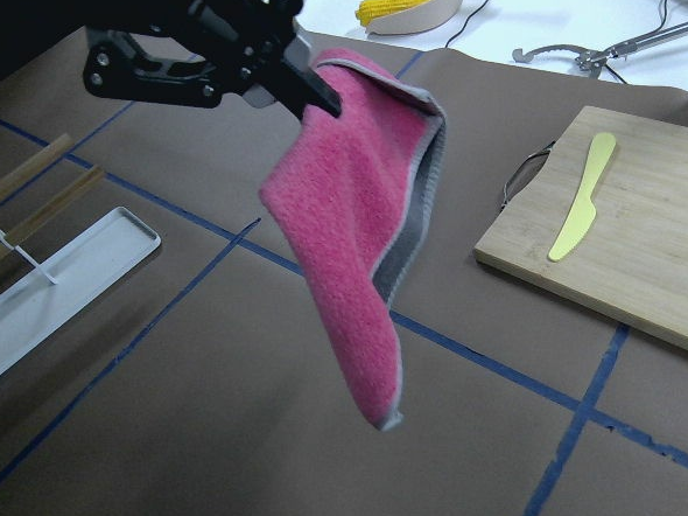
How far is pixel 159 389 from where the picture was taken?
516 mm

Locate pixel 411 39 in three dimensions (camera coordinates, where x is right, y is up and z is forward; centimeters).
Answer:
(12.7, 41.3, 102.1)

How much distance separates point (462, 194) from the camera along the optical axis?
0.581 m

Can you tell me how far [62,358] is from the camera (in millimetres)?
572

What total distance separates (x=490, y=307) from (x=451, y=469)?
0.489ft

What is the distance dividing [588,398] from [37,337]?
0.559 m

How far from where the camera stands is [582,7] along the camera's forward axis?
93.7 cm

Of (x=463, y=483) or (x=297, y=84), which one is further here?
(x=463, y=483)

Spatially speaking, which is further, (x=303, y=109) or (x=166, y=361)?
(x=166, y=361)

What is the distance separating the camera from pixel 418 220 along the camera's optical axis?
0.394m

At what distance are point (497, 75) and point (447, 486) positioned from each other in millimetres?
525

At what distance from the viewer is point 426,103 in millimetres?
378

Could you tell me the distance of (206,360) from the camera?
0.524 meters

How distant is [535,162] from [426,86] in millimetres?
215

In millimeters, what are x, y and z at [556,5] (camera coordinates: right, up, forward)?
(381, 453, 962)

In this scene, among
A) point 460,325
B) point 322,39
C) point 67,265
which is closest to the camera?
point 460,325

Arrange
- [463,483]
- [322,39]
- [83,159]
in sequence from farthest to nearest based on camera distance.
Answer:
[322,39], [83,159], [463,483]

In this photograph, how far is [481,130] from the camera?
0.642 metres

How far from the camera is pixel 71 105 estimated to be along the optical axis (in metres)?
0.952

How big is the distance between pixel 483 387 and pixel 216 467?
9.10 inches

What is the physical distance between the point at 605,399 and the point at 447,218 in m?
0.236

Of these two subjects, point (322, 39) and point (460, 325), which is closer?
point (460, 325)

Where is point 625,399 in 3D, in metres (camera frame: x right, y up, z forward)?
(0.212, -0.107, 0.400)
